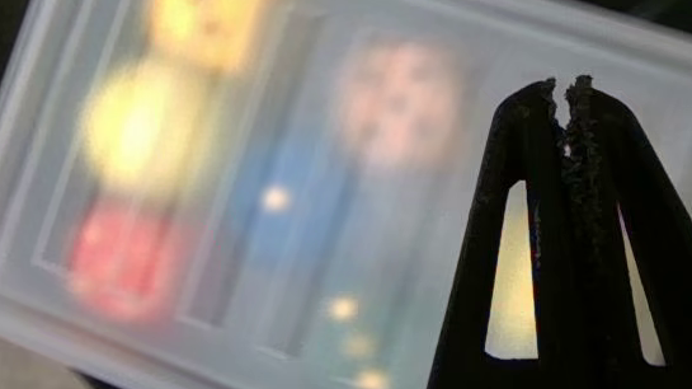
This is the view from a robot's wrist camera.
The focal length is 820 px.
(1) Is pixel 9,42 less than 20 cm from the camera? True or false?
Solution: false
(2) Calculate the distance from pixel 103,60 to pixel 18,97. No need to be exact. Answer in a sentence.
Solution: That's roughly 4 cm.
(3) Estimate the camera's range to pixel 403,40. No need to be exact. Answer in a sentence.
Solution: It's 31 cm away.
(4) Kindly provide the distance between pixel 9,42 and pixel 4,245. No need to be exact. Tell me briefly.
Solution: Close to 13 cm.
